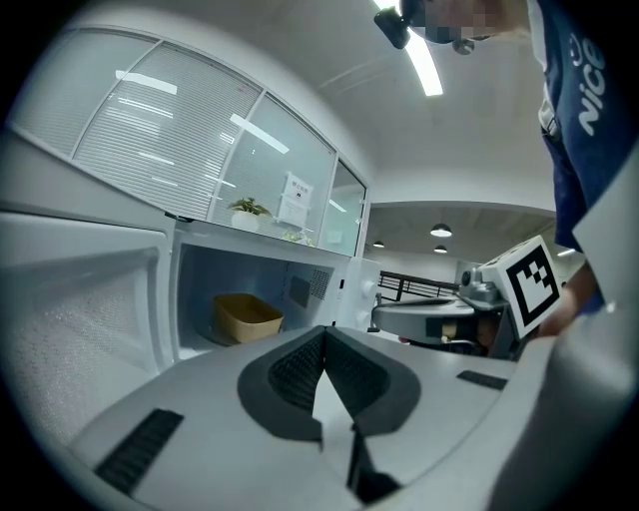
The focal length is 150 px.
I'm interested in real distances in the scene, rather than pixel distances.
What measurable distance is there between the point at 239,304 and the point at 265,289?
0.13 metres

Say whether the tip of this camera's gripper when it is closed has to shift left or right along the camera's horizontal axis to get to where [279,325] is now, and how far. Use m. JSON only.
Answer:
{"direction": "left", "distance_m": 0.098}

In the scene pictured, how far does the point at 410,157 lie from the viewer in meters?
2.10

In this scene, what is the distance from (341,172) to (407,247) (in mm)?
4087

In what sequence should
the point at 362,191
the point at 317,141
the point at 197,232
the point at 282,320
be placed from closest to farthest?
the point at 197,232 → the point at 282,320 → the point at 317,141 → the point at 362,191

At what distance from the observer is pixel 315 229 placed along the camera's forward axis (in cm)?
159.1

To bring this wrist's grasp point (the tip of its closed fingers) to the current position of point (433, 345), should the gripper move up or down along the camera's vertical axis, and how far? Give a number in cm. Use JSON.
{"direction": "down", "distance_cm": 3.8}

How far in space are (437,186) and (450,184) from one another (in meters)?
0.19

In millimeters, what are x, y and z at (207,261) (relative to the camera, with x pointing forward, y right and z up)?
(344, -303, -18)

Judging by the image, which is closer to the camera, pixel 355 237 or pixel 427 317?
pixel 427 317

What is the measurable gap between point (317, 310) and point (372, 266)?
17.3 centimetres

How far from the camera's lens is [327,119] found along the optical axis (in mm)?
1500

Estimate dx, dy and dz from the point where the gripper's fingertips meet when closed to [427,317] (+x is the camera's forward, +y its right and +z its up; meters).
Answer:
(0.007, 0.090, -0.005)

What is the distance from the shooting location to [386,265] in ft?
18.69

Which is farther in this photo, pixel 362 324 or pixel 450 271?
pixel 450 271

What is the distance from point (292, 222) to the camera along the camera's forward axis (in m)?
1.36

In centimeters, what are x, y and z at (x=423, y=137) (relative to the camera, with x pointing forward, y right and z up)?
(193.6, 179.5, 207.7)

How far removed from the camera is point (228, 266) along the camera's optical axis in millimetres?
397

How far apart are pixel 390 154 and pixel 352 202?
53.41 inches

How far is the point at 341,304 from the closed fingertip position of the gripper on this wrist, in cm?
24.4

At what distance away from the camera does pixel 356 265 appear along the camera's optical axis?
0.34 m

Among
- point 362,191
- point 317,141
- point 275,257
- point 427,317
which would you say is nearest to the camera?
point 427,317

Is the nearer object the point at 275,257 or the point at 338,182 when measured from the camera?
the point at 275,257

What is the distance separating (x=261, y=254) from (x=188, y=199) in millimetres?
966

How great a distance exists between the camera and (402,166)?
7.168 feet

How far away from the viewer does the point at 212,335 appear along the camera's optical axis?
231 millimetres

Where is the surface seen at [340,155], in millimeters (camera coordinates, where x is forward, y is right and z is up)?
(1744, 253, 1304)
